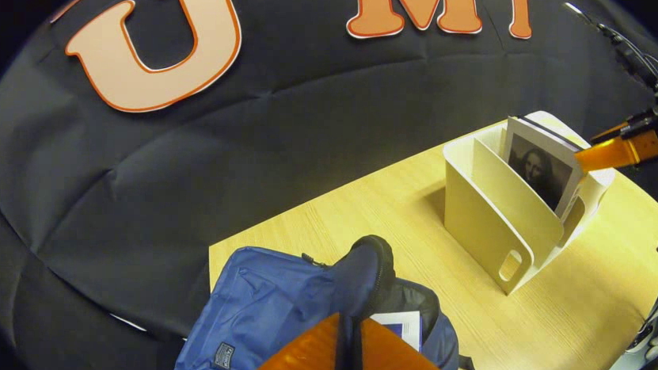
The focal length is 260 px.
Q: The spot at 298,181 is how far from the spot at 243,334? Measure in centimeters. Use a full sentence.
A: Between the spot at 243,334 and the spot at 298,181, the distance is 40.2 centimeters.
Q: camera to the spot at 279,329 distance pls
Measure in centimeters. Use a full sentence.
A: Measured from the camera, the spot at 279,329 is 29.1 centimeters away.
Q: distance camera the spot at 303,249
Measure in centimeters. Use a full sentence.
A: Relative to the camera, the spot at 303,249 sits at a depth of 53.9 centimeters.
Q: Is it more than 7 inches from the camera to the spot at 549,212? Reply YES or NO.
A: YES
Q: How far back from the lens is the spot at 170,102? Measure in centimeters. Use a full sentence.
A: The distance between the lens and the spot at 170,102 is 36.4 centimeters.
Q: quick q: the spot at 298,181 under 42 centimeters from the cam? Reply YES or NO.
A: NO
